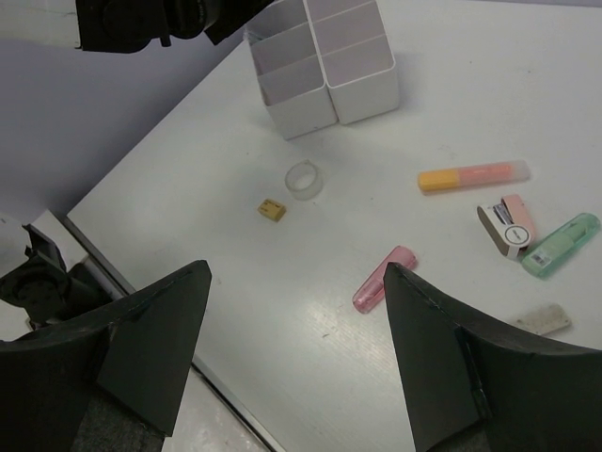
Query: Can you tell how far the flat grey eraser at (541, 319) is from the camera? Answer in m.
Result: Approximately 0.325 m.
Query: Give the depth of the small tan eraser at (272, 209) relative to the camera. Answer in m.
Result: 0.500 m from the camera.
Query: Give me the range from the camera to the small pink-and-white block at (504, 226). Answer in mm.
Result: Looks like 365 mm.
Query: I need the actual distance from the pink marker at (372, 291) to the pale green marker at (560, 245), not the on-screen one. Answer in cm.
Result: My estimate is 18.6 cm.
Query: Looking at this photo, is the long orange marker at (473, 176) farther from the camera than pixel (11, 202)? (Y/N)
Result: N
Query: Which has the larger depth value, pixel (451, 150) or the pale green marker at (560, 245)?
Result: I'd go with pixel (451, 150).
